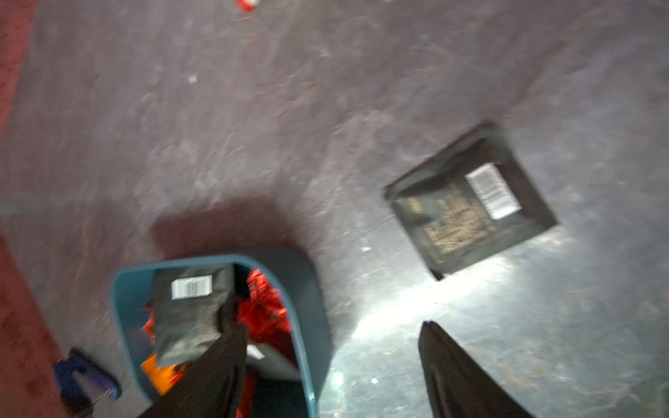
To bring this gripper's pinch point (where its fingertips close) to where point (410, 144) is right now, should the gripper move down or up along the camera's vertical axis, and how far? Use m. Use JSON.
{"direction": "up", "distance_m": 0.096}

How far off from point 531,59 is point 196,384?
23.2 centimetres

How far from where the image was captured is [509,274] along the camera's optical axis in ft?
0.575

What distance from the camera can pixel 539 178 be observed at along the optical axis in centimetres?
16.0

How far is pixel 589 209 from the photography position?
15.2 centimetres

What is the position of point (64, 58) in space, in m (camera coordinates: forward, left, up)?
(0.355, 0.404, 0.207)

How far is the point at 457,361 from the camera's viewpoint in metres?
0.073

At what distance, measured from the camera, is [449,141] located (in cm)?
17.7

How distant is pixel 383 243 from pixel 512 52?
0.511 feet

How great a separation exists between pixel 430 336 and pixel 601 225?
0.156 metres

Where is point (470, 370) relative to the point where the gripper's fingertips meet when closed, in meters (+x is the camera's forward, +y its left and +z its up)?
(-0.025, -0.041, 0.005)

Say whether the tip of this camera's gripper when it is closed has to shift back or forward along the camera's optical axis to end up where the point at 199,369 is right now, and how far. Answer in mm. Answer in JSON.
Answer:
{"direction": "back", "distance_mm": 26}

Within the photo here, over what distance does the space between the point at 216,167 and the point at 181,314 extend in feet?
0.488

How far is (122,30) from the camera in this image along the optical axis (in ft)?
0.968

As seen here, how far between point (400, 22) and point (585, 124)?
13.8 cm

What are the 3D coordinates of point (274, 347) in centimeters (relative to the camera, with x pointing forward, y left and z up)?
(21.4, 5.0, -12.1)

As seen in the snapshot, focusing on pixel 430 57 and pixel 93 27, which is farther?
pixel 93 27

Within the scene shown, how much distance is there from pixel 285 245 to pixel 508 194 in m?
0.199

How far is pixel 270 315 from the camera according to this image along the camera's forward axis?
8.43 inches

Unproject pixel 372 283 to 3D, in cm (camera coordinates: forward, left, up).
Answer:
(21.9, -3.9, -6.7)

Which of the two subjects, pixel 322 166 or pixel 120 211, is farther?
pixel 120 211

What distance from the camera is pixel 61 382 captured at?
0.431 metres

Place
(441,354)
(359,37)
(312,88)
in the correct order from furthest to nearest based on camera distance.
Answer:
(312,88)
(359,37)
(441,354)

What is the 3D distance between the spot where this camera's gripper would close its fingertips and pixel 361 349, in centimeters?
16.5

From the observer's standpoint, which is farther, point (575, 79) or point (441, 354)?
point (575, 79)

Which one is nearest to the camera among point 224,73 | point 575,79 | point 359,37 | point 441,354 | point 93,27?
point 441,354

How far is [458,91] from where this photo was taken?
0.170m
